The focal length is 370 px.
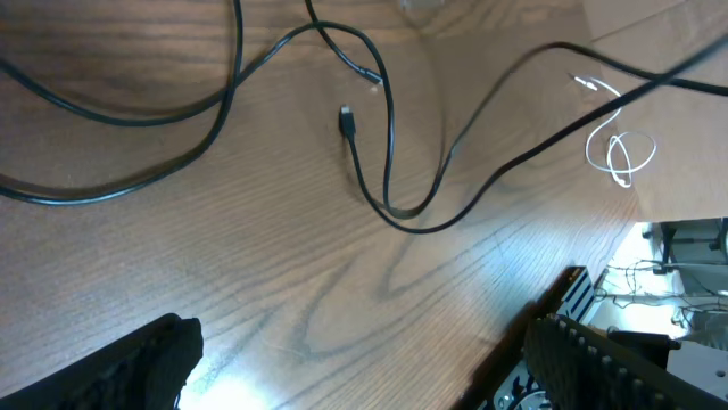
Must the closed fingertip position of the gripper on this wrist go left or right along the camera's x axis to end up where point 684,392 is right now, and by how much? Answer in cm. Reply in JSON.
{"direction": "right", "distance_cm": 5.3}

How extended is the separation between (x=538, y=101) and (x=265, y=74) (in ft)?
1.490

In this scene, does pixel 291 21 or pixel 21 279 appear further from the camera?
pixel 291 21

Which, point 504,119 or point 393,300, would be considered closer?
point 393,300

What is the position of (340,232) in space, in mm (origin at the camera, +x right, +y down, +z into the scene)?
(-24, 25, 334)

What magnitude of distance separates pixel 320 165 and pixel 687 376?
1.185ft

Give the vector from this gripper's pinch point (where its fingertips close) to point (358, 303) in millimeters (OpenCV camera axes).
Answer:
(-6, 55, 241)

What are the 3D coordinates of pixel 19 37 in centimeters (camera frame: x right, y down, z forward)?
(-20.3, -9.9, 21.5)

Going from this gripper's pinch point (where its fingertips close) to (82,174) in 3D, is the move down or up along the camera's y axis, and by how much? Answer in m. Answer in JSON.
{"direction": "up", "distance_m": 0.052}

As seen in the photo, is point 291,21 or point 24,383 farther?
point 291,21

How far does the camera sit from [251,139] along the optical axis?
0.962 feet

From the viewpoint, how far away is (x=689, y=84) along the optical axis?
68.1 centimetres

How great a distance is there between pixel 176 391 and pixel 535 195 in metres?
0.549

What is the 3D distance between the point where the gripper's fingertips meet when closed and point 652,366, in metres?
0.060

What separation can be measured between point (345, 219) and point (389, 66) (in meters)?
0.176

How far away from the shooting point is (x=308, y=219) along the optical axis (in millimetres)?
316

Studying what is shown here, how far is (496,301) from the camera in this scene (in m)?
0.461

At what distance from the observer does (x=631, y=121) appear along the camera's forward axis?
0.767 metres

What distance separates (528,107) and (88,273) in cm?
56.9

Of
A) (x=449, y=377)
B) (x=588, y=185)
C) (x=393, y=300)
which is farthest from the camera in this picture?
(x=588, y=185)

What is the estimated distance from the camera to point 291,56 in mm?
323

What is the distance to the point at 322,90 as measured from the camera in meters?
0.339

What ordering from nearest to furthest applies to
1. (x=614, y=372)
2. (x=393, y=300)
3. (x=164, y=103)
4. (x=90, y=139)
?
(x=614, y=372)
(x=90, y=139)
(x=164, y=103)
(x=393, y=300)

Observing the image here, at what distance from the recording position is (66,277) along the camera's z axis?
215 millimetres

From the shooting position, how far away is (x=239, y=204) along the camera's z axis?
28.2cm

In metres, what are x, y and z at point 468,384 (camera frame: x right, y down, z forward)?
(0.114, 0.201, 0.414)

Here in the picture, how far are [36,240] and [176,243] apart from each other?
0.073 meters
